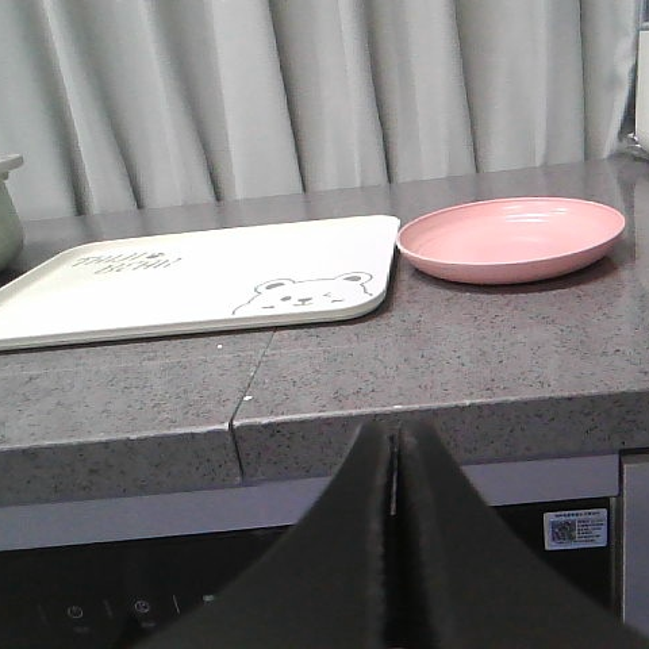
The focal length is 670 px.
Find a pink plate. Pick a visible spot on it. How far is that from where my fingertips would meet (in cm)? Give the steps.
Where the fingertips would meet: at (398, 471), depth ≈ 12.0 cm
Pink plate: at (503, 239), depth ≈ 63.4 cm
Ahead = object depth − fingertip depth = 63.4 − 12.0 = 51.4 cm
Right of the fingertips ≈ 10.0 cm
Down from the fingertips ≈ -9.1 cm
Total distance = √(ahead² + right² + down²) = √(51.4² + 10.0² + (-9.1)²) = 53.1 cm
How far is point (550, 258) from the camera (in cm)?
50.4
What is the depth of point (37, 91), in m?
0.958
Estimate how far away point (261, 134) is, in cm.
95.8
